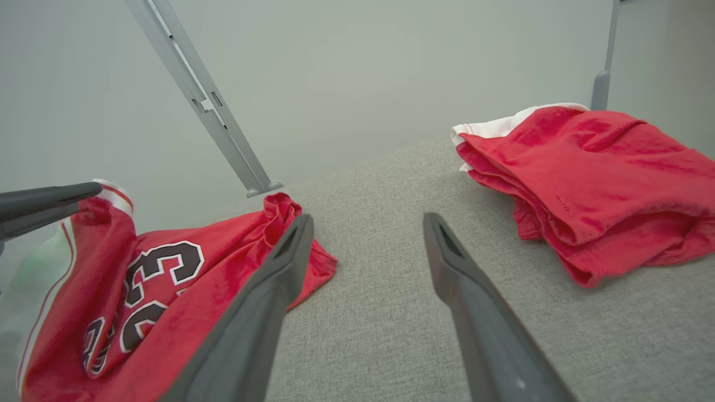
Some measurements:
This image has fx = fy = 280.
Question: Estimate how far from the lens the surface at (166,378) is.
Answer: 0.192 meters

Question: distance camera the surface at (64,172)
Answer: 0.705 meters

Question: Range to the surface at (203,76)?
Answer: 0.630 meters

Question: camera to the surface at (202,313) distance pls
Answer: 0.224 meters

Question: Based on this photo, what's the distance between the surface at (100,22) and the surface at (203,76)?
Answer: 0.224 meters

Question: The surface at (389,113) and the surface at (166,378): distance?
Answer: 0.668 meters

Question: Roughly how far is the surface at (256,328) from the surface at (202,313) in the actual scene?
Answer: 0.199 meters

